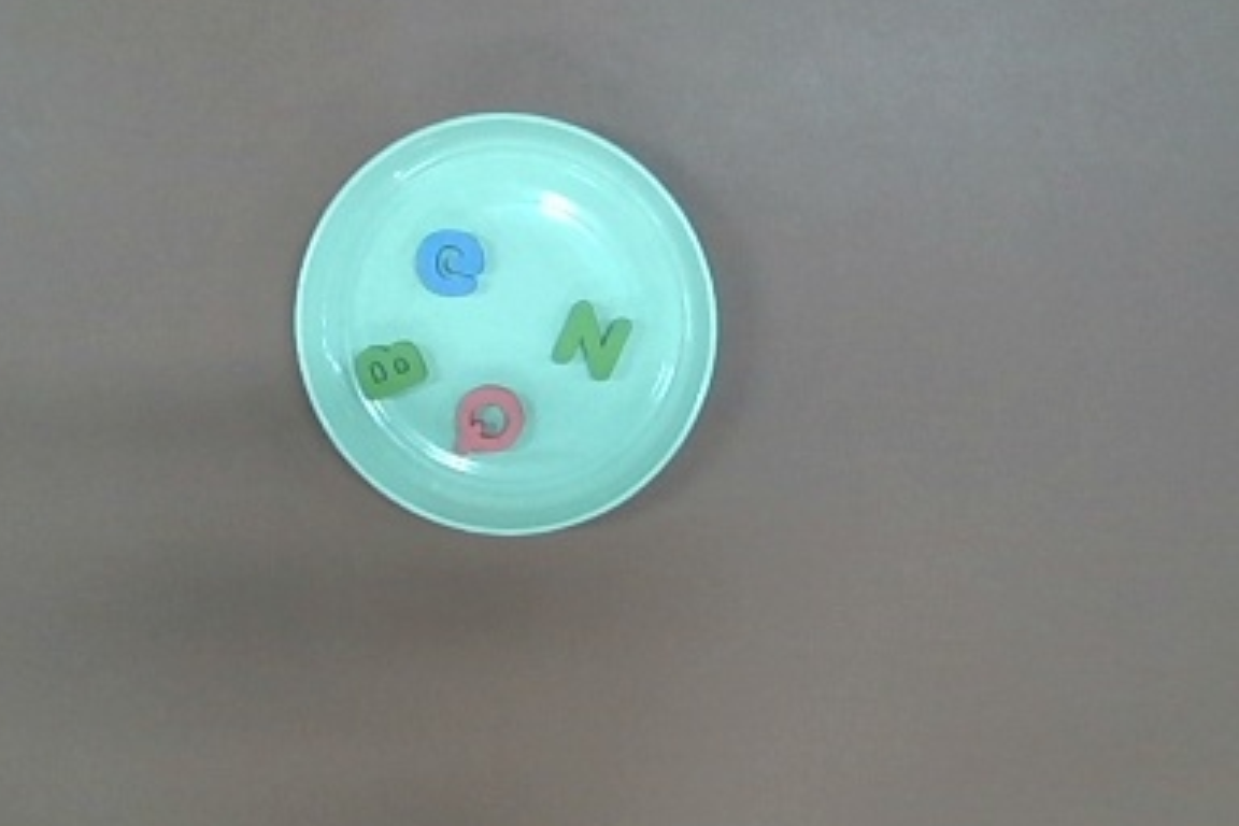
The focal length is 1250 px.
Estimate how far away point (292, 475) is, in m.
0.628
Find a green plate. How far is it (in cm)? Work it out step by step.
Position in the image: (556, 182)
Edge pixels: (506, 114), (506, 537)
Span in the image = 537 - 114 = 423 px
Actual span: about 20.0 cm
Depth = focal length * actual span / span in the image = 1250 * 20.0 / 423 = 59.1 cm
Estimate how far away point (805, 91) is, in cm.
58.9
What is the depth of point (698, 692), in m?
0.644
